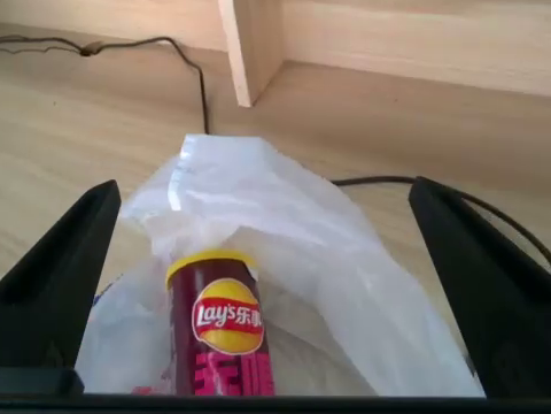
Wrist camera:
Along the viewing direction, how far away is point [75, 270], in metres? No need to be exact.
0.08
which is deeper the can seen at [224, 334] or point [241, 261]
point [241, 261]
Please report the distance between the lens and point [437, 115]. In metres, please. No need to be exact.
0.44
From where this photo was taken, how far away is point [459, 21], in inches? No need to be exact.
16
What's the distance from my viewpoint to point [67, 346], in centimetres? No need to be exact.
8
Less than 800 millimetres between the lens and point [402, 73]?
Yep
